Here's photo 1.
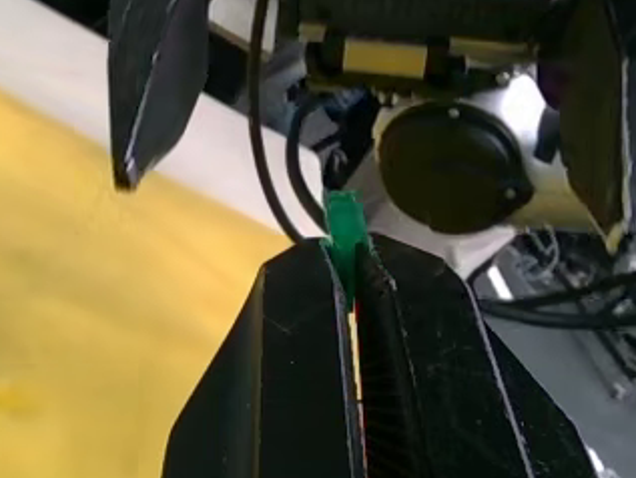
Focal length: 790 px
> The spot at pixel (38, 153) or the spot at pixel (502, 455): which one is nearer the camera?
The spot at pixel (502, 455).
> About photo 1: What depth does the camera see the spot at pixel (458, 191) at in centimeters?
Around 28.3cm.
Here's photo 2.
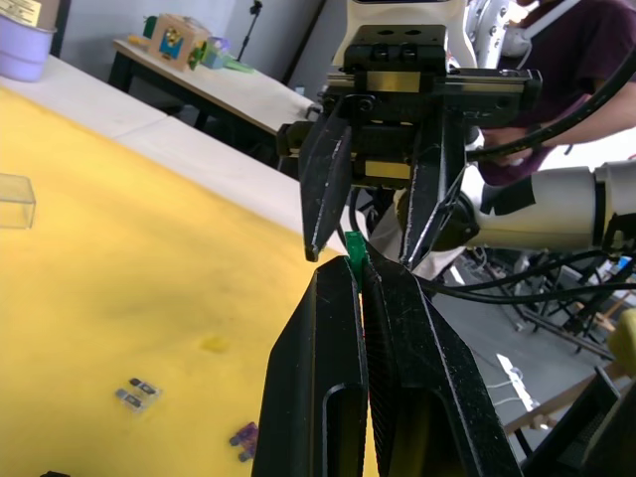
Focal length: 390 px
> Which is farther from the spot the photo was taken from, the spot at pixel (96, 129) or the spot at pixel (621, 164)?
The spot at pixel (96, 129).
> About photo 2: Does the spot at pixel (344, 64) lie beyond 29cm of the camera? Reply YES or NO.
NO.
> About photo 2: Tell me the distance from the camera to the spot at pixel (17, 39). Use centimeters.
Around 47.4cm.
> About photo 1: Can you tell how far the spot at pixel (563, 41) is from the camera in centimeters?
Around 16.0cm.
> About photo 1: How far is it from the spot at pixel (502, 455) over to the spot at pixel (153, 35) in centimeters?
Around 10.1cm.
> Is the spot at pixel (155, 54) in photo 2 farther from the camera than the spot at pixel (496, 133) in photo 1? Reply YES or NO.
YES.
